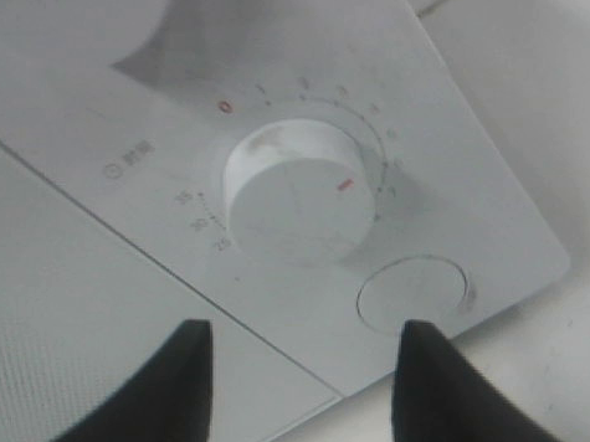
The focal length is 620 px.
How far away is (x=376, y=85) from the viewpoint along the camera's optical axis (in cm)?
14.8

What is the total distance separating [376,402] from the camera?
23.9 centimetres

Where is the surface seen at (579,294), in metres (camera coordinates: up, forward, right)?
(-0.025, 0.211, 0.096)

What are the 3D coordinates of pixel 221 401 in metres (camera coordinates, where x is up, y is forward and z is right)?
(-0.061, 0.212, -0.025)

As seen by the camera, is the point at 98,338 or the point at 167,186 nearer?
the point at 167,186

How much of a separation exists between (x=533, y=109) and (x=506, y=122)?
1.3 centimetres

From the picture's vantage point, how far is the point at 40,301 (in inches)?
6.93

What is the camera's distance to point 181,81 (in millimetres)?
140

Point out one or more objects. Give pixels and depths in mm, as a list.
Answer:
- round button (409, 293): 193 mm

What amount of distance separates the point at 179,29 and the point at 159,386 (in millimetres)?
77

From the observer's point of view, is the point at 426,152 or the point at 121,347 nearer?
the point at 426,152

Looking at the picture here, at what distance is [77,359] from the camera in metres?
0.19

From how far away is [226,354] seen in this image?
0.656ft

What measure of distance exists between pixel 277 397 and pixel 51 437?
7.7 centimetres

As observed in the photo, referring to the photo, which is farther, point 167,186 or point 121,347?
point 121,347

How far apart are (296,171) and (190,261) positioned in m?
0.05

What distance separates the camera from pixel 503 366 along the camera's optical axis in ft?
0.70

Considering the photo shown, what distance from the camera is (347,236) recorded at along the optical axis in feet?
0.51
